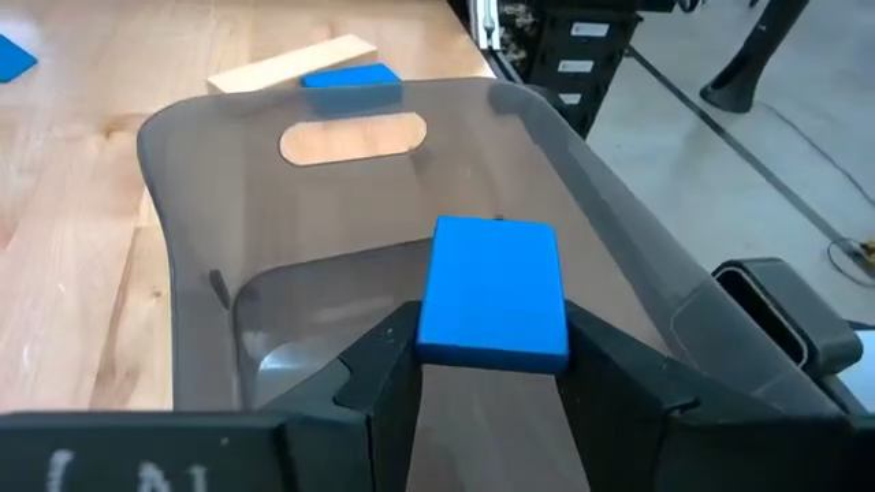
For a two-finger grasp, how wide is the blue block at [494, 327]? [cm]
The blue block at [494, 327]: about 3.0 centimeters.
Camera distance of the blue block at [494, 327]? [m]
Depth: 0.090 meters.
